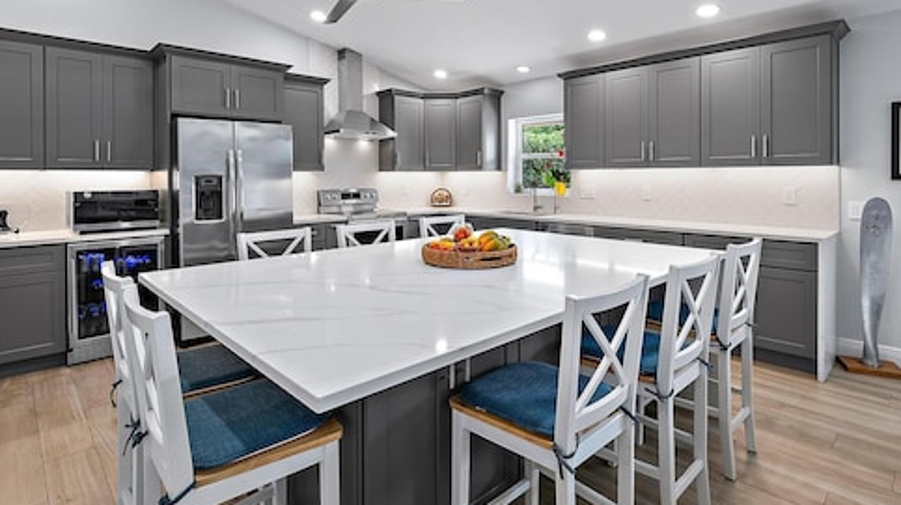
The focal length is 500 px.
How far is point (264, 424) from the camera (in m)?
1.378
